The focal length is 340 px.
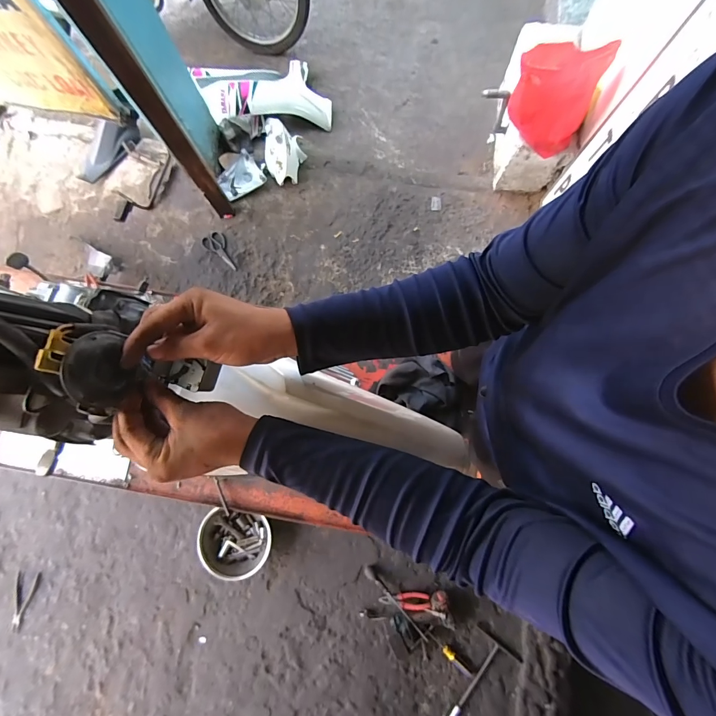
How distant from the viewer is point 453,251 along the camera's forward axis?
5.085ft

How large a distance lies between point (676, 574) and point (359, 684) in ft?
4.87

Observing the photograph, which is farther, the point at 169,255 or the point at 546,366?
the point at 169,255

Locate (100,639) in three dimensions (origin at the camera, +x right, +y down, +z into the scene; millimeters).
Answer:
(-960, 1051, 1283)

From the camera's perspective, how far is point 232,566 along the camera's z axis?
4.158 feet

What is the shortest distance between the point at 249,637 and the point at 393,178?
6.566ft

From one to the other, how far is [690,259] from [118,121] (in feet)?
5.92

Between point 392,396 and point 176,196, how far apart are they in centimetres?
141.8

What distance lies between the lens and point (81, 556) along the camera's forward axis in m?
1.35

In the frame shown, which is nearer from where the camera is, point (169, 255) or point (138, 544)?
point (138, 544)

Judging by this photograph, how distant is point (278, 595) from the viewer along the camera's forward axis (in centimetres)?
129.3

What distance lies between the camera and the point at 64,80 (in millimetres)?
1205

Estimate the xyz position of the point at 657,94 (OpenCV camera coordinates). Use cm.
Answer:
(78.8, -69.4, 90.6)

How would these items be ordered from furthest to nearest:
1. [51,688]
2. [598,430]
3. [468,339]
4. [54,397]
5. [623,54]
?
[51,688] → [623,54] → [468,339] → [54,397] → [598,430]

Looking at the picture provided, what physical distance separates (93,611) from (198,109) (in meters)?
1.99

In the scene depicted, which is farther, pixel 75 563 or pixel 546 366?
pixel 75 563

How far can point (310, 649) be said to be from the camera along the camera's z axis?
1.26 metres

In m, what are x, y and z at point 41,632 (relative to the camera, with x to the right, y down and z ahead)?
(-1.192, 1.032, 1.296)

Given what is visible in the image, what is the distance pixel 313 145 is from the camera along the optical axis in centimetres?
164.5

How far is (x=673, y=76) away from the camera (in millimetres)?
876

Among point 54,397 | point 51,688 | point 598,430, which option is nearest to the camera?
point 598,430

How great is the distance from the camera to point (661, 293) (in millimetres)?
216

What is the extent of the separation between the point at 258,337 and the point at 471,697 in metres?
1.60
